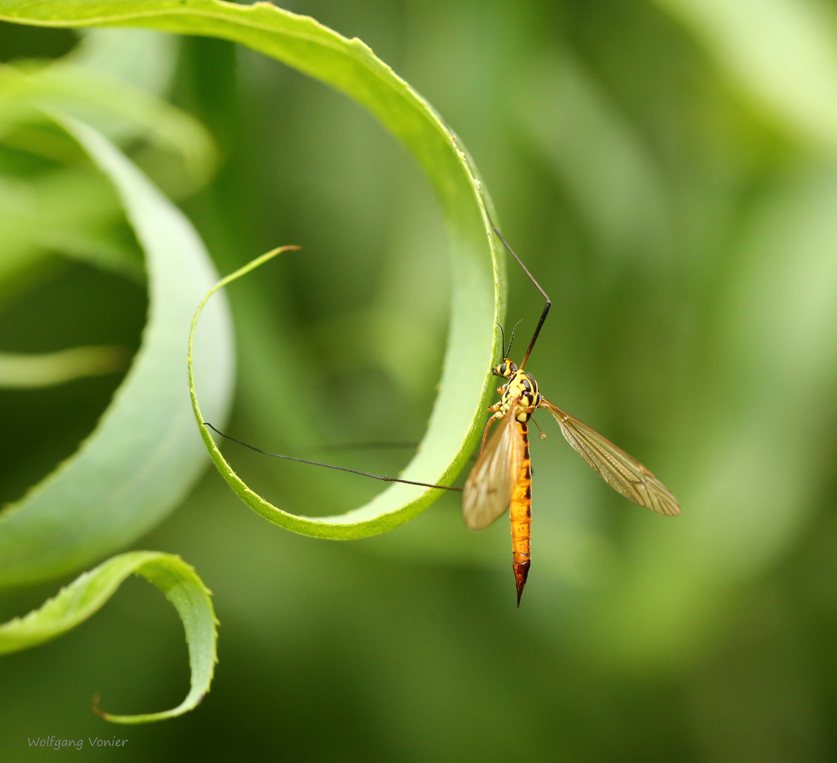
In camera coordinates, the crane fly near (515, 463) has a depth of 3.4 inches.
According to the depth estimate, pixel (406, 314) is 4.4 inches from the camera.
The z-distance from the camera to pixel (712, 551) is 4.3 inches.
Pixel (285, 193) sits 4.5 inches from the camera.
